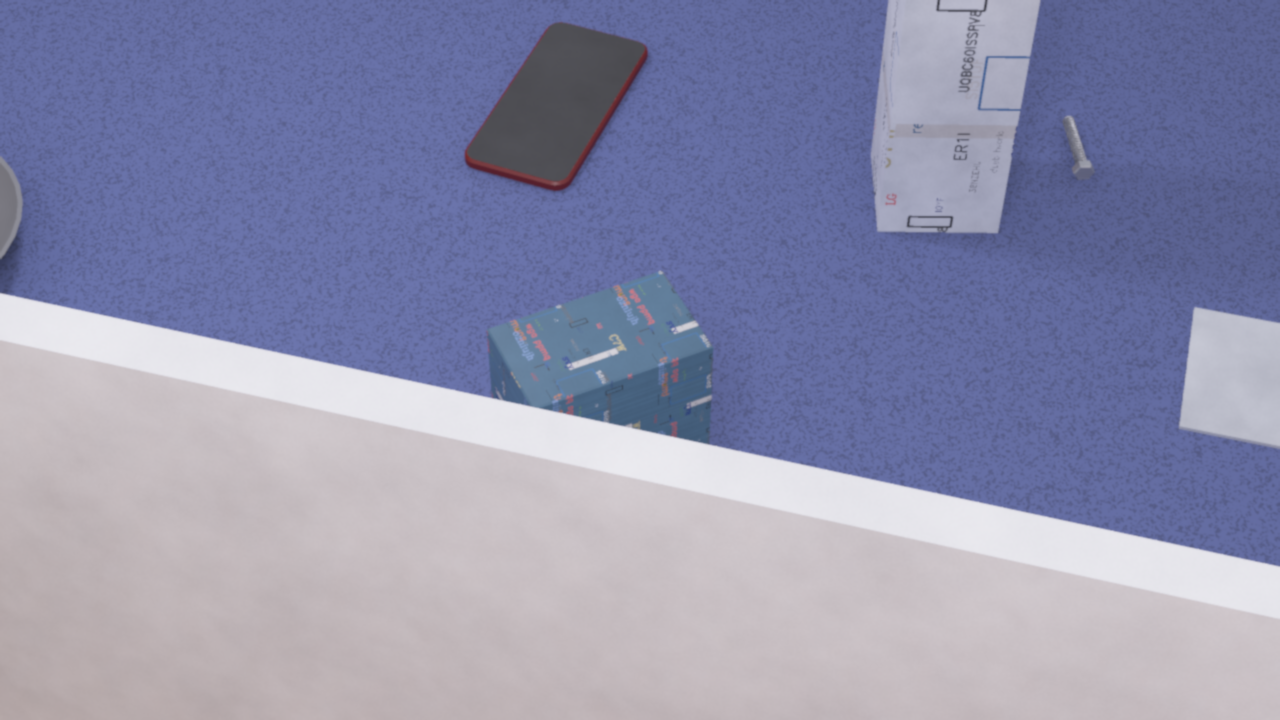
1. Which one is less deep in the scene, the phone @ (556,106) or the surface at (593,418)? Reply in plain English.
The surface at (593,418) is closer to the camera.
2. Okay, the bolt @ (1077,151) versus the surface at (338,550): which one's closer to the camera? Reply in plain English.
The surface at (338,550) is in front.
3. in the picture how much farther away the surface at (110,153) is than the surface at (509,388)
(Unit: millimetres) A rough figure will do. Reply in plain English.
335 mm, approximately.
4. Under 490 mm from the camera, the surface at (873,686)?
No
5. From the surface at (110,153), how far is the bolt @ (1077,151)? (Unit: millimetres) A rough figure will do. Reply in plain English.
My estimate is 638 mm.
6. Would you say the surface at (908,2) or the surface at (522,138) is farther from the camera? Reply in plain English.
The surface at (522,138), by depth.
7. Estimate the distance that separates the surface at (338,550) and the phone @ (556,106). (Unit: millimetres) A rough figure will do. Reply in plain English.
Straight line: 686 mm.
